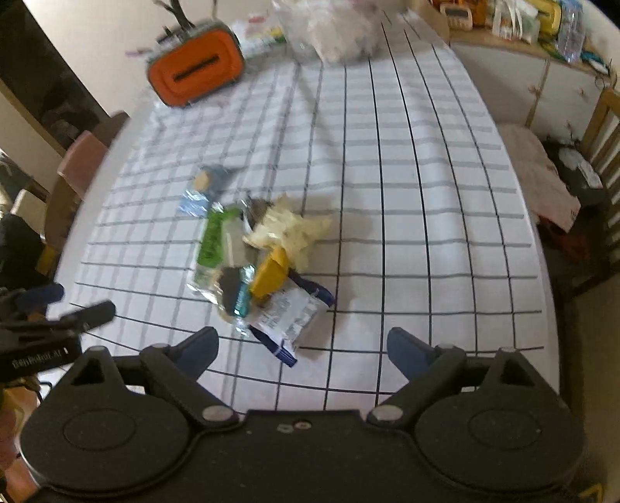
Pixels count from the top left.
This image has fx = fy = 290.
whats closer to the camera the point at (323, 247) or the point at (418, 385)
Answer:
The point at (418, 385)
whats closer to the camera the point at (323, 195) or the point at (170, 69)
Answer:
The point at (323, 195)
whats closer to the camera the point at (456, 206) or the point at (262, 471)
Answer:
The point at (262, 471)
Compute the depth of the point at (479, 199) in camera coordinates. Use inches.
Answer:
11.5 inches
